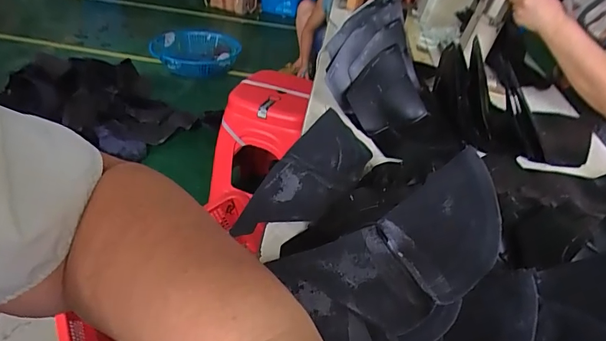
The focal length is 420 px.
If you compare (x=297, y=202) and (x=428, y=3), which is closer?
(x=297, y=202)

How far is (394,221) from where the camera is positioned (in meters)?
0.473

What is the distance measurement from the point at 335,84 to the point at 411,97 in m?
0.133

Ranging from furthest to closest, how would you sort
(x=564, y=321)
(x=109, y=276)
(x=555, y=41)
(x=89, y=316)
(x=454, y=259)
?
1. (x=555, y=41)
2. (x=454, y=259)
3. (x=564, y=321)
4. (x=89, y=316)
5. (x=109, y=276)

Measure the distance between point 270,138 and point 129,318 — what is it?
3.883ft

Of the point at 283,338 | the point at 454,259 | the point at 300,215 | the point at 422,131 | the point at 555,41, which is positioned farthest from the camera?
the point at 555,41

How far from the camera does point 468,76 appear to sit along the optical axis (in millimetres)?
670

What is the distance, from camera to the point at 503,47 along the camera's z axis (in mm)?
1016

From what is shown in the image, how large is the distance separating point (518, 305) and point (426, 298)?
82 millimetres

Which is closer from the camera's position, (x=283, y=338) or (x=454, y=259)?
(x=283, y=338)

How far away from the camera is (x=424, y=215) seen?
46.1 centimetres

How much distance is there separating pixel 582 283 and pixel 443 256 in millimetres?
119

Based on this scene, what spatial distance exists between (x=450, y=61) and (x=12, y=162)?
0.673 m

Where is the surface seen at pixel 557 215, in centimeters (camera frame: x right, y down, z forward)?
(28.0, 4.9, 46.4)

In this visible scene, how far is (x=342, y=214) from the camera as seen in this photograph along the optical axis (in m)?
0.529

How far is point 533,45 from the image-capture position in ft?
3.270

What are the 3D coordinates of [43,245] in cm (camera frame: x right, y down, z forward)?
(-13.3, 3.9, 21.7)

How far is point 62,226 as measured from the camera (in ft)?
0.746

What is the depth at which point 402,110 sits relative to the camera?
73.1cm

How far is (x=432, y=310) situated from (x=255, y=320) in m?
0.289

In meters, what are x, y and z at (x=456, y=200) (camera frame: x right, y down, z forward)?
(0.164, 0.032, 0.450)

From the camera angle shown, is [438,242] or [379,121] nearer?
[438,242]

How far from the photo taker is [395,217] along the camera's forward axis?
474mm
